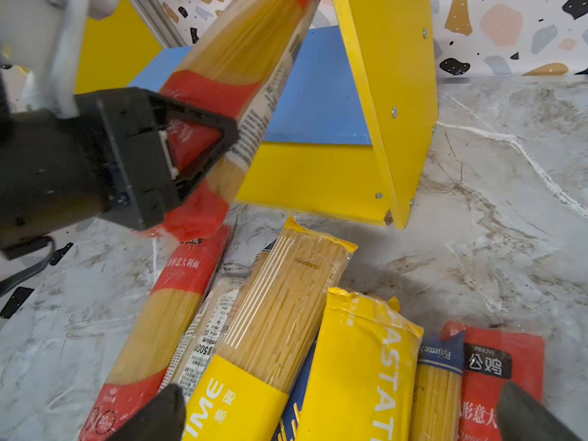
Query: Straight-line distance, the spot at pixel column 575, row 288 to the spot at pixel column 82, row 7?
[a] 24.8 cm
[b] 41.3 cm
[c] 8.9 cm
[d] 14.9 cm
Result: b
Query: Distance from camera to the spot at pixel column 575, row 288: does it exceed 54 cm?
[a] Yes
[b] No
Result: b
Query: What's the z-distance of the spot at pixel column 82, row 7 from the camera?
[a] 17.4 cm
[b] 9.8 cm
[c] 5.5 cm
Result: a
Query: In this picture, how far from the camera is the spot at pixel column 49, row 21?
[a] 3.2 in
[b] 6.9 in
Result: b
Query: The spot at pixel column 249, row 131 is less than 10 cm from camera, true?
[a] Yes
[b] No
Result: b
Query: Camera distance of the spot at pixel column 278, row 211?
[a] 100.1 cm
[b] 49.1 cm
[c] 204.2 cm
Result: b
